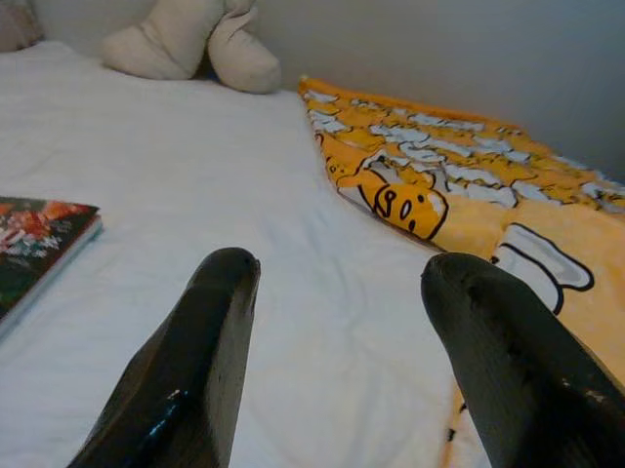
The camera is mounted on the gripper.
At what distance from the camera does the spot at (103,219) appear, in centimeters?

42.6 cm.

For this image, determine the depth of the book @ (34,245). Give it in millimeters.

351 mm.

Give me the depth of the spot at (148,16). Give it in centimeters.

103.0 cm.

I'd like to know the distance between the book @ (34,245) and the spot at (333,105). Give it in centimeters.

84.8 cm.

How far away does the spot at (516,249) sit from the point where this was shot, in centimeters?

43.6 cm.

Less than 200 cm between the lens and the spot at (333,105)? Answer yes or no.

Yes.

